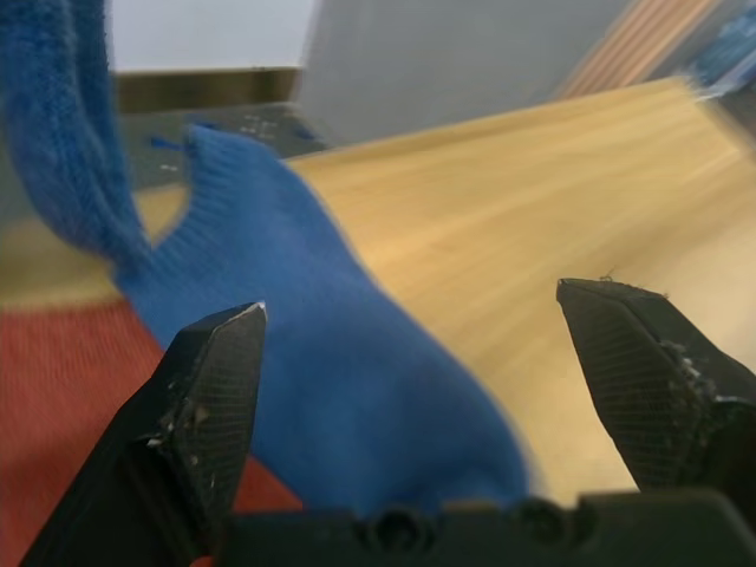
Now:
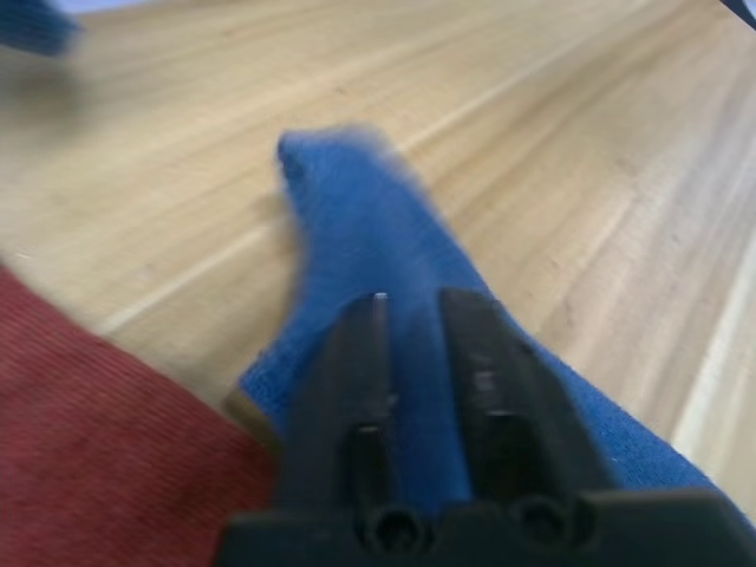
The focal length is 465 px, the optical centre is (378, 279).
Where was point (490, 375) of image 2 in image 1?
on the gripper
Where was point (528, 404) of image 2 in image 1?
on the gripper
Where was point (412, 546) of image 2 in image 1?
on the gripper
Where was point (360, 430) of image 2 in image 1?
on the gripper
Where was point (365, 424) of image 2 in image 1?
on the gripper
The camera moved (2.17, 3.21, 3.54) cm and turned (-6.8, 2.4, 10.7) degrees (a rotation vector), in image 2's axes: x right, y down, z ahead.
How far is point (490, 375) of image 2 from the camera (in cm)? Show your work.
In image 1: it moves with the camera, so can't triangulate
Depth by eye ~ 7.3 cm
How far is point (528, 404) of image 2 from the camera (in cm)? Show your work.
In image 1: it moves with the camera, so can't triangulate
Depth by eye ~ 6.8 cm
